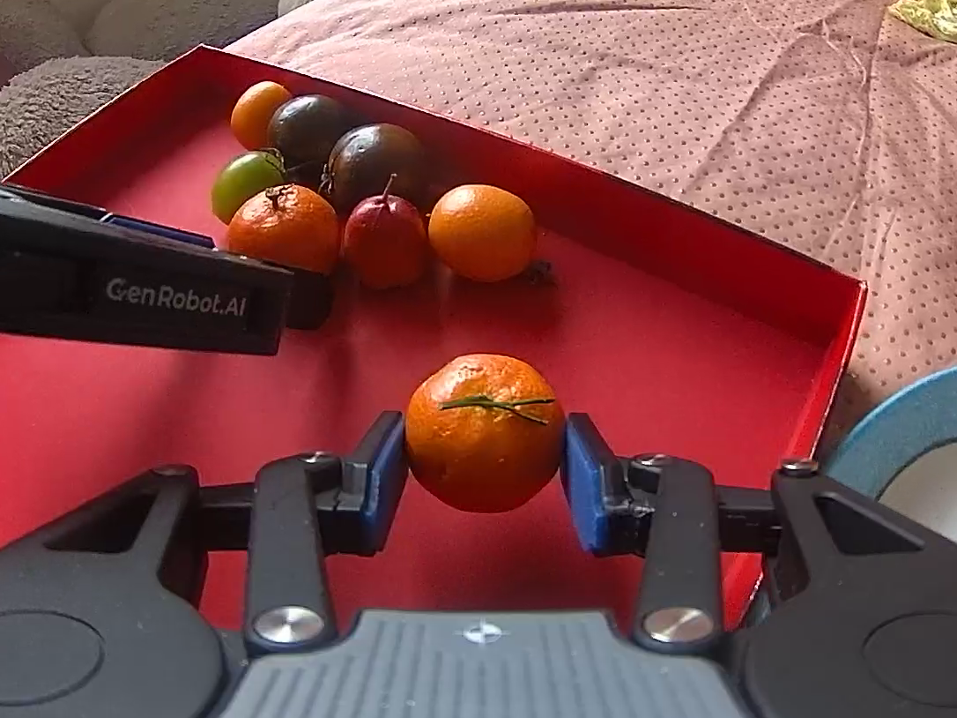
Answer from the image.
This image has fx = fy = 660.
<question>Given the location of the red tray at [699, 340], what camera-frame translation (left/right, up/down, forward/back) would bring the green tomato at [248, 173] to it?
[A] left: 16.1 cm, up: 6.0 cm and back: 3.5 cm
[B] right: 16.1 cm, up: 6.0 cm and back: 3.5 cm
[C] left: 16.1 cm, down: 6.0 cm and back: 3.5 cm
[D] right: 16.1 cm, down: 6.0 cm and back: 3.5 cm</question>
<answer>[D]</answer>
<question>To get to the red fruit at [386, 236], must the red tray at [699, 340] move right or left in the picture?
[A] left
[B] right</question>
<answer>[A]</answer>
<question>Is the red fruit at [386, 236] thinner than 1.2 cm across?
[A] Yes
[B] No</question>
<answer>[B]</answer>
